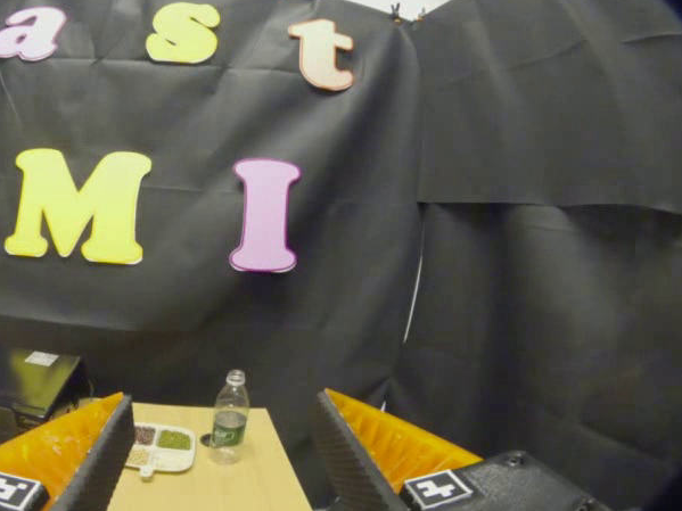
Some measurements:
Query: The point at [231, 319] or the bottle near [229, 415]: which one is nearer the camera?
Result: the bottle near [229, 415]
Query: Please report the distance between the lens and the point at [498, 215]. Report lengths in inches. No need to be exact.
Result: 32 in
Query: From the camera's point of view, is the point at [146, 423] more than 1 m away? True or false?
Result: false
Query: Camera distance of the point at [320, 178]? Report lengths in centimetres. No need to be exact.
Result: 90 cm
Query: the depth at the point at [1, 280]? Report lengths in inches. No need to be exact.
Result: 23 in
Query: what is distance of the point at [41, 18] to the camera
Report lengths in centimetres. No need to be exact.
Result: 55 cm
